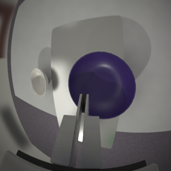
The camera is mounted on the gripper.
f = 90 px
How far is it from the fingertips to the bowl at column 103, row 84?
A: 0.053 m
B: 0.240 m
C: 0.113 m
C

